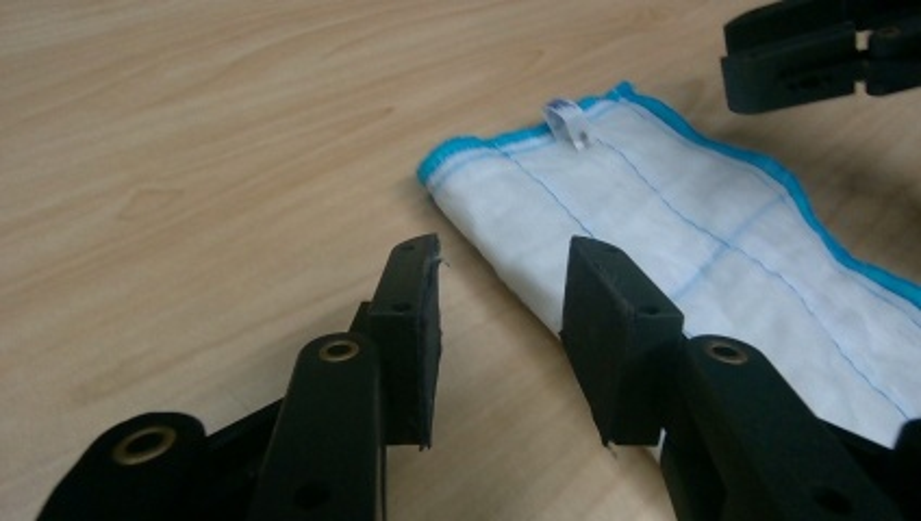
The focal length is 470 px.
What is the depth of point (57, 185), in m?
0.161
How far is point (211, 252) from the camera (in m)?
0.155
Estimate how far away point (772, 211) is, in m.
0.189
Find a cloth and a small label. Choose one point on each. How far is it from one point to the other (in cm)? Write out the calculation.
Cloth: pixel (691, 200), depth ≈ 19.2 cm
Small label: pixel (568, 122), depth ≈ 19.3 cm
Offset across the image ≈ 6.0 cm
Depth offset = 19.3 - 19.2 = 0.1 cm
Distance = √(offset across the image² + depth offset²) = √(6.0² + 0.1²) = 6.0 cm
